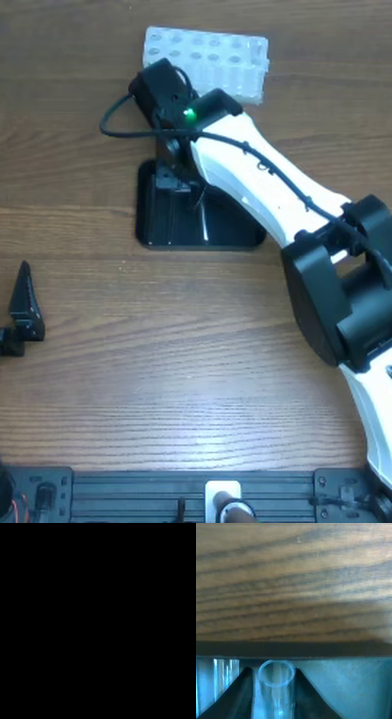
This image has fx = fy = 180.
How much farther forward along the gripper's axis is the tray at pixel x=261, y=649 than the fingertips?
1 cm.

